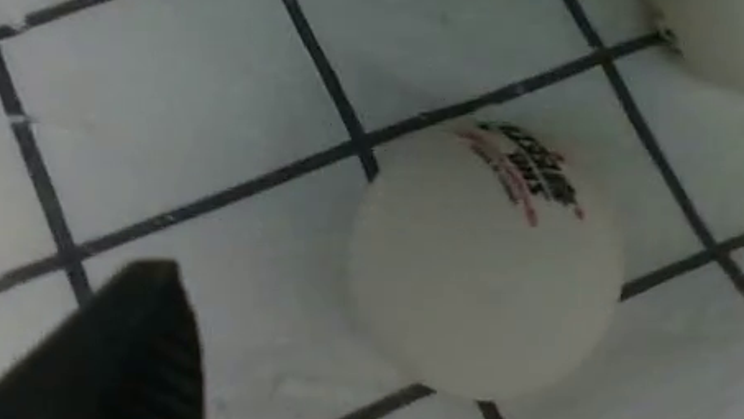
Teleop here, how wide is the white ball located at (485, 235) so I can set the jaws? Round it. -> 4 cm
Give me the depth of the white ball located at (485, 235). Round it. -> 22 cm
